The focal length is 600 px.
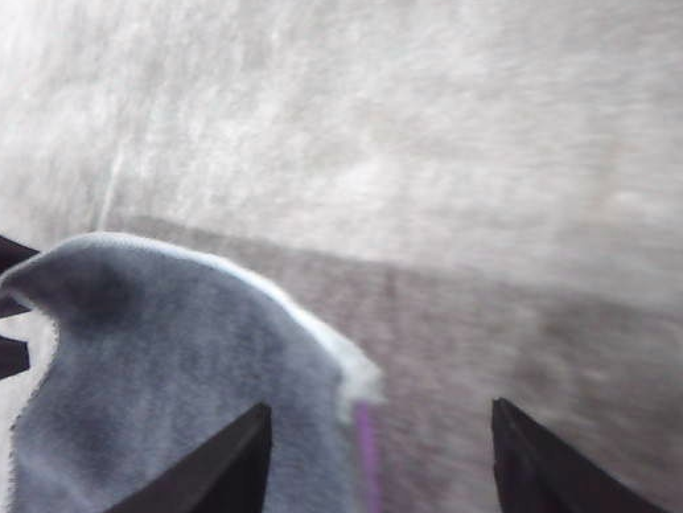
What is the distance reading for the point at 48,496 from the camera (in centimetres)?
26.0

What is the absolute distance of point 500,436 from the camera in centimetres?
11.1

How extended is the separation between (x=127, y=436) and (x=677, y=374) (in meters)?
0.193

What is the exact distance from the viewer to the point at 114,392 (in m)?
0.240

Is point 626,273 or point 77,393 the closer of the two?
point 626,273

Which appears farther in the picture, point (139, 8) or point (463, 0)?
point (139, 8)

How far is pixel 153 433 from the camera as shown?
21.8cm

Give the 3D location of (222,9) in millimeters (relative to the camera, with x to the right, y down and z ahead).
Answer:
(-47, -97, 245)

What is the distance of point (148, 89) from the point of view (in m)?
0.276

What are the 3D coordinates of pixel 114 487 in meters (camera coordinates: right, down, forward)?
(-0.084, 0.086, 0.227)

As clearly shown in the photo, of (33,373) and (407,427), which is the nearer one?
(407,427)

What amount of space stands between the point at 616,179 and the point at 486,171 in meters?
0.031

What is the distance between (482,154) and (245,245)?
3.62 inches

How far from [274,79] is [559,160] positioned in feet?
0.376

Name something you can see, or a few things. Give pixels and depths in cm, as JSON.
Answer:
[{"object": "cloth", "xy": [169, 399], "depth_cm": 21.5}, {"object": "thin purple strip", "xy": [369, 493], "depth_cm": 14.9}]

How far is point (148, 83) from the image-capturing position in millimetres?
277

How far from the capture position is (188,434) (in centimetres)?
20.4

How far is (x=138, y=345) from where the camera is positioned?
9.21 inches
